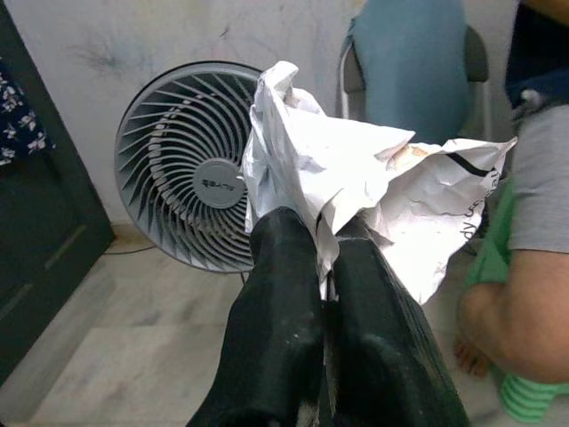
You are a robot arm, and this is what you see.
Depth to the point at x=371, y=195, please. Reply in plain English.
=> Approximately 7.6cm.
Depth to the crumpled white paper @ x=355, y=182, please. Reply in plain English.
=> Approximately 7.7cm.
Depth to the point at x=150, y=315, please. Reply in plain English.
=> Approximately 116.0cm.
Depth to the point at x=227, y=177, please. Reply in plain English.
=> Approximately 42.6cm.
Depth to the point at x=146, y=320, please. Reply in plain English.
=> Approximately 114.1cm.
